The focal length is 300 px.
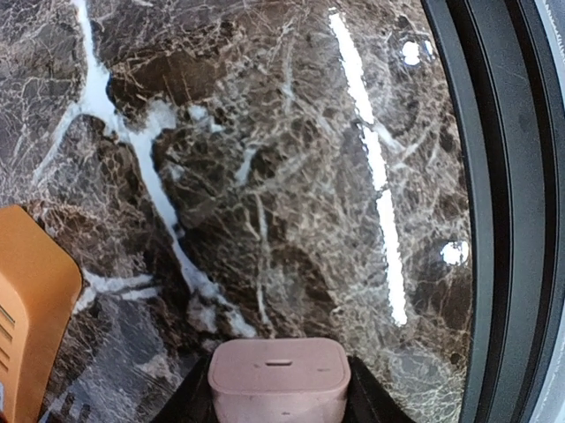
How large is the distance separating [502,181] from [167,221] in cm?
11.5

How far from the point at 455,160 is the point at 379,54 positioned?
1.64 inches

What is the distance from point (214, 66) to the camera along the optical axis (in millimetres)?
82

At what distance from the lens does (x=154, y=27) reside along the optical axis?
7.9cm

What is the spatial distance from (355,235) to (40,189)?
0.114m

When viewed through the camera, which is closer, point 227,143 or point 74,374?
point 227,143

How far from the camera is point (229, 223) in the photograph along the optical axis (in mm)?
91

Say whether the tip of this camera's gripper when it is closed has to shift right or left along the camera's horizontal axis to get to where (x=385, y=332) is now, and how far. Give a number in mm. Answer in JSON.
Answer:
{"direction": "right", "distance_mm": 37}

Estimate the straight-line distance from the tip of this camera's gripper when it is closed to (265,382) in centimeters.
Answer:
1.9

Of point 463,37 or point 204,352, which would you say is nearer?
point 463,37

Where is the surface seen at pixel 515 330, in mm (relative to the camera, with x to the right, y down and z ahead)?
(106, 52, 97)

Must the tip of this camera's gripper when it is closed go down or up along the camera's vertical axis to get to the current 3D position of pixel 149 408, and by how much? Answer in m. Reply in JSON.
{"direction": "down", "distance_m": 0.035}

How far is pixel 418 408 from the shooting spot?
106 mm

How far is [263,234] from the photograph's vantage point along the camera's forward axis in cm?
9.2

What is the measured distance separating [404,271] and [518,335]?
76mm

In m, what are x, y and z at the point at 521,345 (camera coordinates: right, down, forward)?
(0.115, 0.062, 0.099)

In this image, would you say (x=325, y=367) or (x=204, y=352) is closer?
(x=325, y=367)

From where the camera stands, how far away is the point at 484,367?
0.102 m

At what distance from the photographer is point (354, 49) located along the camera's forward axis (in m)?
0.080

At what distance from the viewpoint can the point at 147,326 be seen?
100 millimetres

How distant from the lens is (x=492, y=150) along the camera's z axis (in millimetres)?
84

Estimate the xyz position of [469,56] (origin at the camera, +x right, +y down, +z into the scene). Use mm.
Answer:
(65, -52, 78)

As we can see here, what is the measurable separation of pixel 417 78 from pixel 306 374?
9.4cm

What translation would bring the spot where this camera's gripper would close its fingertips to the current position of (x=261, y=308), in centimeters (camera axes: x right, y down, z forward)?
(-0.7, -2.2, 0.4)

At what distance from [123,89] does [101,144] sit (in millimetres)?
19
